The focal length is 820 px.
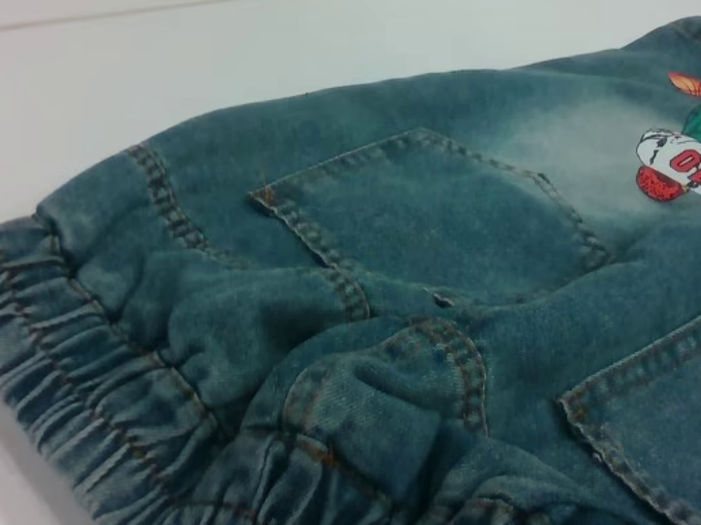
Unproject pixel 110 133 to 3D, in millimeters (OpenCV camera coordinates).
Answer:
(-113, -61, 388)

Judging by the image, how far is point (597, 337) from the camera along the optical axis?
1.059 feet

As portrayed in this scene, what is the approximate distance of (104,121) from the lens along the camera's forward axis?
395 mm

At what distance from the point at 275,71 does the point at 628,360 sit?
0.824ft

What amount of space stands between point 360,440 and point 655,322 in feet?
0.482

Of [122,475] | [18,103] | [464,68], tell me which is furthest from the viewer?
[464,68]

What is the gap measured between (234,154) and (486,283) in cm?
12.7

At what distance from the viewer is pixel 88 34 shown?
1.480ft

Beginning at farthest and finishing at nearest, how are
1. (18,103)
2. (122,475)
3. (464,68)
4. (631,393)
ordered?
1. (464,68)
2. (18,103)
3. (631,393)
4. (122,475)

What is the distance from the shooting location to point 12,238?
298mm

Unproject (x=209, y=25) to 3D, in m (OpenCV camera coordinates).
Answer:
(-0.083, -0.140, 0.487)

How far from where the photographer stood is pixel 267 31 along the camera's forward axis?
495 mm

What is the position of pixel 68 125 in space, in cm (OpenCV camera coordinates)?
(-13.2, -6.4, 38.6)

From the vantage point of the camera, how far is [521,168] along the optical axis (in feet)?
1.390

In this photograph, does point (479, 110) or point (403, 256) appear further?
point (479, 110)

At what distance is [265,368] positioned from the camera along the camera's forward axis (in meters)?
0.288

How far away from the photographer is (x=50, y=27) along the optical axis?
1.470 ft

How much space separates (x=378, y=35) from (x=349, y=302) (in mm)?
265

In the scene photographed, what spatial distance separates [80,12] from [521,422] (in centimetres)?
33.7

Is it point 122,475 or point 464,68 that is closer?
point 122,475

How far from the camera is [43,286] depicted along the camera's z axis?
0.960 feet

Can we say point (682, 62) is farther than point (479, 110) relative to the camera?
Yes

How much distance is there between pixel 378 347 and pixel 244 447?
0.063 meters
